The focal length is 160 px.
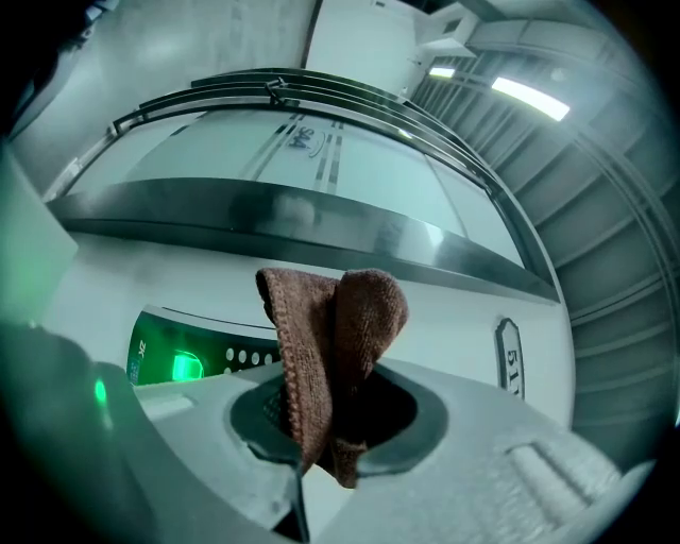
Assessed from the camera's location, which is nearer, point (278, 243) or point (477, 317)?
point (278, 243)

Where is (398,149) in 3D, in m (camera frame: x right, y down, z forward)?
(0.266, -0.550, 0.612)

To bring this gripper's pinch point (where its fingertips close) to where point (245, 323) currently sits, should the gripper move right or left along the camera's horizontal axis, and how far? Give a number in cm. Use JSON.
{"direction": "left", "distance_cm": 7.6}

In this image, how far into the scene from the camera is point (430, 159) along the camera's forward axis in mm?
688

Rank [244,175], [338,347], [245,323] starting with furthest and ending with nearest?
[244,175], [245,323], [338,347]

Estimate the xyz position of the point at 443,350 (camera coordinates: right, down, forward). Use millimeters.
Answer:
(130, 102, 170)

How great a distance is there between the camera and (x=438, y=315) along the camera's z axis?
0.19m

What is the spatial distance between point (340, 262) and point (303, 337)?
0.11m

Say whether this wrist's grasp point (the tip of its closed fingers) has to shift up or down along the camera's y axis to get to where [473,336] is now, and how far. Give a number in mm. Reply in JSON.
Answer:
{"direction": "down", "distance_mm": 49}

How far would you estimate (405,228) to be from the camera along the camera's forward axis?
0.20m

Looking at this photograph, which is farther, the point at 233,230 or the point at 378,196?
the point at 378,196

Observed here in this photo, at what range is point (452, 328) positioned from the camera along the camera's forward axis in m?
0.19

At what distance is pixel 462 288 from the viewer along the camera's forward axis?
222mm

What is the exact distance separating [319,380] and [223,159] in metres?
0.49

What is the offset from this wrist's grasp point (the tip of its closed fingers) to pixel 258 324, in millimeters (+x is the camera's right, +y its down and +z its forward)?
(-66, -4, 24)

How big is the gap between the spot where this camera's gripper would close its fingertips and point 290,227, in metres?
0.11

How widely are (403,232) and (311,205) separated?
0.375 feet

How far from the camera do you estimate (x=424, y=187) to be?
1.564 ft

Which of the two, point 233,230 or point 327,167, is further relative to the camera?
point 327,167

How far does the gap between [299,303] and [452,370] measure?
0.703 feet

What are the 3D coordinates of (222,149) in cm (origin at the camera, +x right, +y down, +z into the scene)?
(-32.7, -33.3, 32.3)

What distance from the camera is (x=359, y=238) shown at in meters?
0.16

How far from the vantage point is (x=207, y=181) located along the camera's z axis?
0.14 m

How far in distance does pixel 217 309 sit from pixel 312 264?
4.09 inches

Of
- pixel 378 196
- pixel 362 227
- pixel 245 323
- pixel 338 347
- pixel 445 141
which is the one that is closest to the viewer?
pixel 338 347

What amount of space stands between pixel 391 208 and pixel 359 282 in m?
0.33

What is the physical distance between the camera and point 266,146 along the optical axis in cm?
36.5
